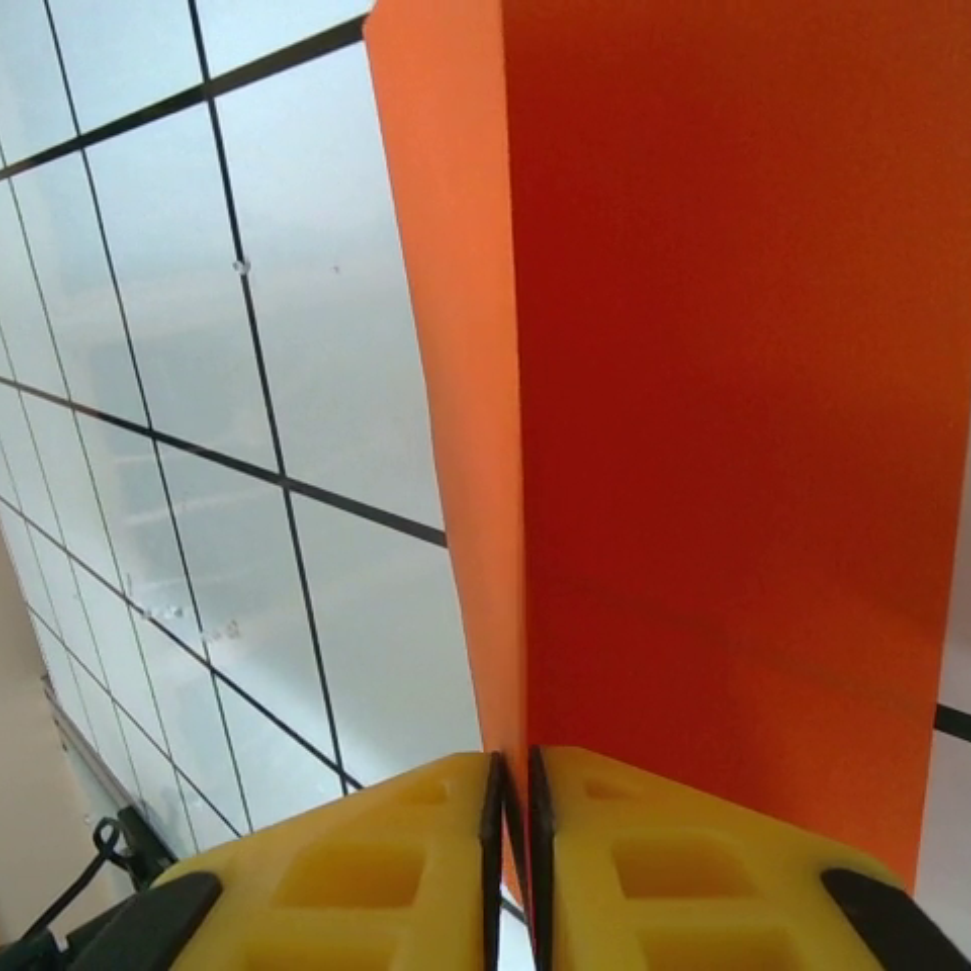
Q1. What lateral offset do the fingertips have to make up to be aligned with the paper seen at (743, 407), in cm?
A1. That's 3.0 cm right.

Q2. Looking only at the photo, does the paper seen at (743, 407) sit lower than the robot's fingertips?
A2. No.

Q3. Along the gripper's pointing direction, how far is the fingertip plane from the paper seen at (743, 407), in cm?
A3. Estimated 3.3 cm.

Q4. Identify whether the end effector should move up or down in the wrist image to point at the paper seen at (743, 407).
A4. Looks like up.

